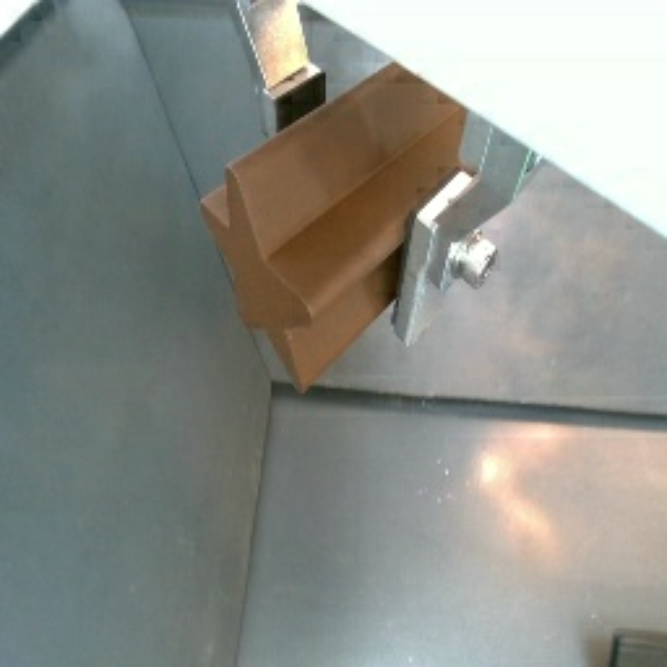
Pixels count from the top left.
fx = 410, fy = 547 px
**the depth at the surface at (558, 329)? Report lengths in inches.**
11.8 in

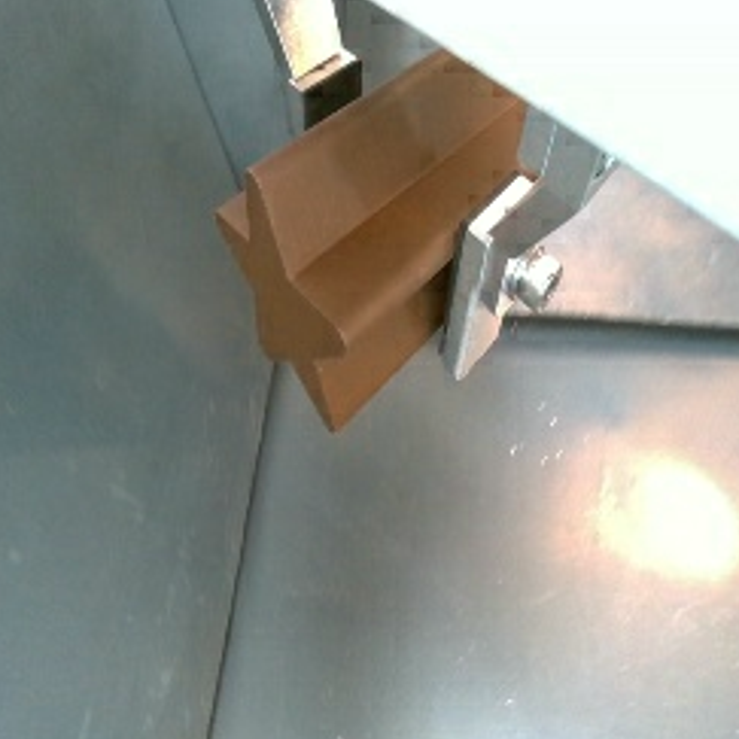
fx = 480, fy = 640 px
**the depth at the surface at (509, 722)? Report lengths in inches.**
6.3 in

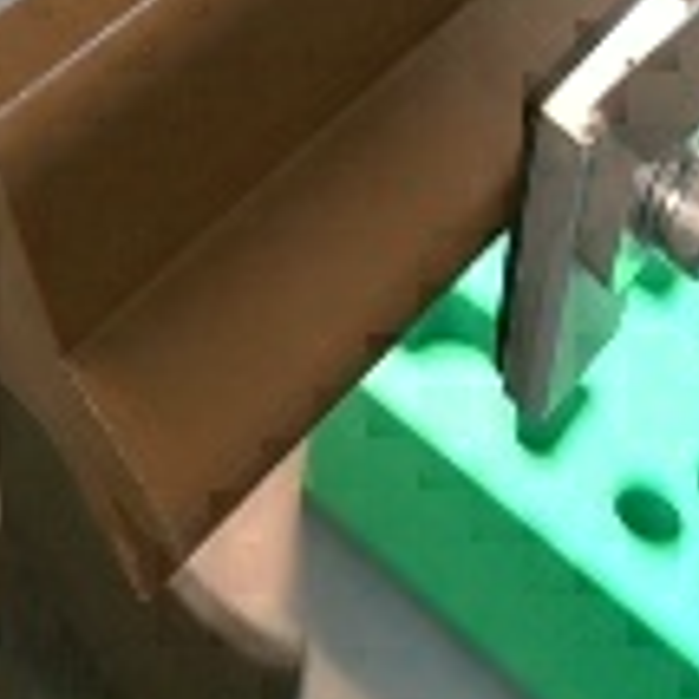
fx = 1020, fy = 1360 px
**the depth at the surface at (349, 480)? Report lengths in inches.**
13.3 in

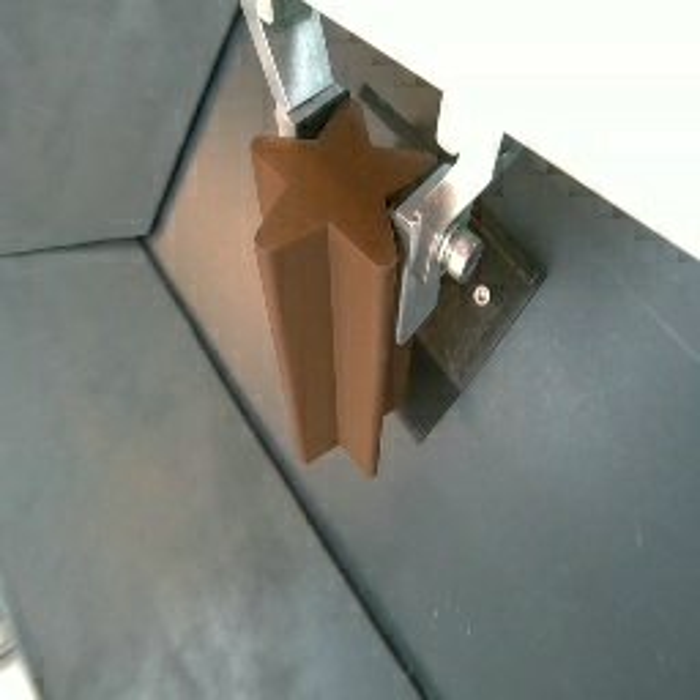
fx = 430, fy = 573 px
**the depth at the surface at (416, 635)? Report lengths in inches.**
12.7 in

